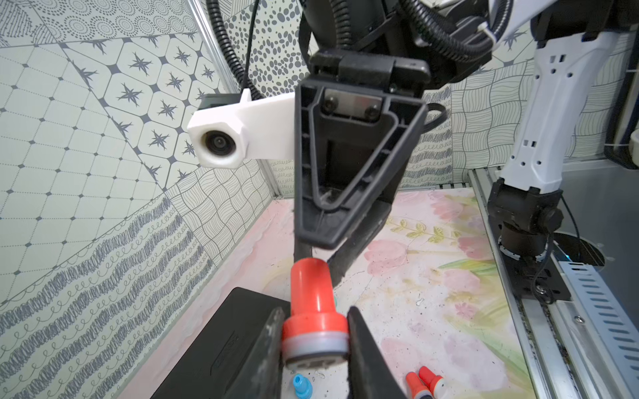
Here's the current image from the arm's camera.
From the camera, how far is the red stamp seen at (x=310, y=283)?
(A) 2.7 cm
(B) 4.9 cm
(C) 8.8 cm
(C) 8.8 cm
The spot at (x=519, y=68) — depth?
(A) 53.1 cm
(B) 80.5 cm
(A) 53.1 cm
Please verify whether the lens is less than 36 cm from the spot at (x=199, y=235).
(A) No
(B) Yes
(A) No
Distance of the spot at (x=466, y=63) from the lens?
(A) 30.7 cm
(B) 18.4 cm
(B) 18.4 cm
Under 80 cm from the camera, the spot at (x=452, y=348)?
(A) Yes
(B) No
(A) Yes
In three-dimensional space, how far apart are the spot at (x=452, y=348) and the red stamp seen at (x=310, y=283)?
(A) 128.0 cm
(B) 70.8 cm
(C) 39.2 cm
(C) 39.2 cm
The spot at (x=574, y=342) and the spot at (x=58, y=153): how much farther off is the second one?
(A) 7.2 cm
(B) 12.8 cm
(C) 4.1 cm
(B) 12.8 cm
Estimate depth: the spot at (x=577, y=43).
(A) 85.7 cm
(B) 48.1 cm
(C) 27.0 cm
(C) 27.0 cm
